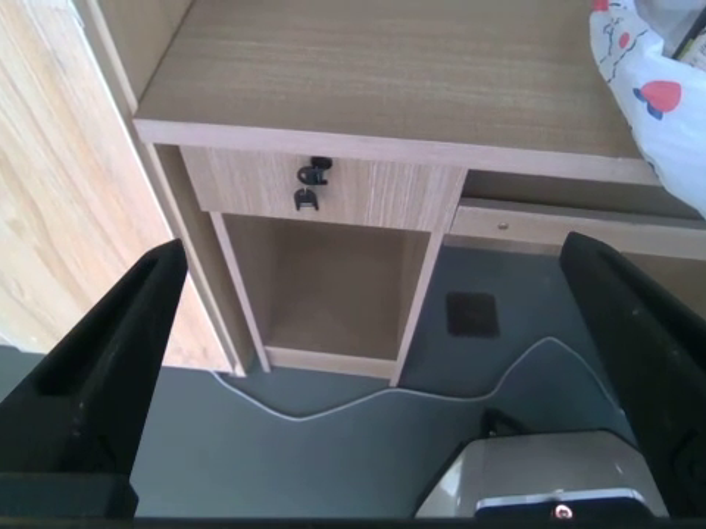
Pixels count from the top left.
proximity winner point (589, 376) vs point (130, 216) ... point (130, 216)
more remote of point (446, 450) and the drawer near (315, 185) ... point (446, 450)
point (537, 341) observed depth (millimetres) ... 1112
